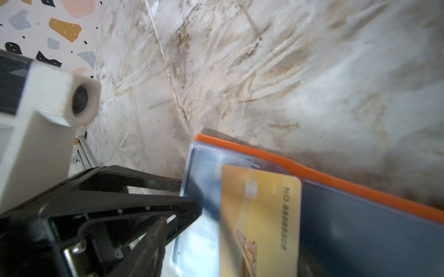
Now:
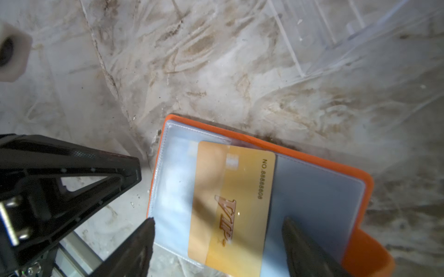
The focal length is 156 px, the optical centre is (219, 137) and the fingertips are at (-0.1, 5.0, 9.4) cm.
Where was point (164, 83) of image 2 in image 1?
[238, 114]
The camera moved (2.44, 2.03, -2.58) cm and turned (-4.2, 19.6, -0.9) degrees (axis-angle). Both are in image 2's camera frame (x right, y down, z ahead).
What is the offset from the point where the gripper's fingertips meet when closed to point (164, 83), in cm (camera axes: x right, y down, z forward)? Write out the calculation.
Same point in image 1: (238, 114)
Lens distortion: small
Without the rotation = (238, 114) rotated by (4.2, -19.6, 0.9) degrees = (184, 101)
Parallax in x = 184 − 164 = 20 px
Pixels from centre = 184 − 219 = -35 px
Depth = (focal length × move right − pixels from centre × move ahead) / parallax = (156 × 2.44 − (-35) × (-2.58)) / 20 = (380.64 − 90.3) / 20 = 290.34 / 20 = 14.5 cm
Right of the camera ≈ -5.2 cm
Down from the camera ≈ -4.7 cm
Offset = (right, down, depth) − fingertips = (-5.2, -4.7, 14.5) − (-0.1, 5.0, 9.4) = (-5.1, -9.7, 5.1) cm
Would closing now pinch that exact spot? no
